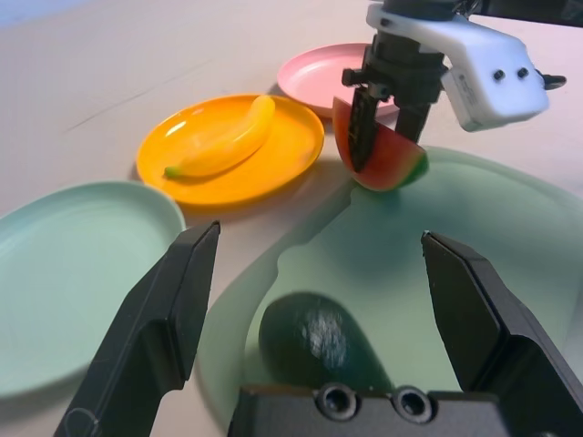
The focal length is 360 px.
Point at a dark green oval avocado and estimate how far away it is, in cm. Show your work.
Position in the image: (314, 346)
Opposite edges: (258, 337), (369, 344)
Size in pixels = √((369 - 258)² + (344 - 337)²) = 111 px
Actual size ≈ 5.8 cm
Distance = focal length · actual size / size in pixels = 360 · 5.8 / 111 = 18.8 cm
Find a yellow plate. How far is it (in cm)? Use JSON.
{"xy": [292, 147], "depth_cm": 39.8}
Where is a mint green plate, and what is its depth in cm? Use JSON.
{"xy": [79, 245], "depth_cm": 33.3}
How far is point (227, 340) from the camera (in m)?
0.256
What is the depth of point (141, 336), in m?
0.077
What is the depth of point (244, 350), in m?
0.249
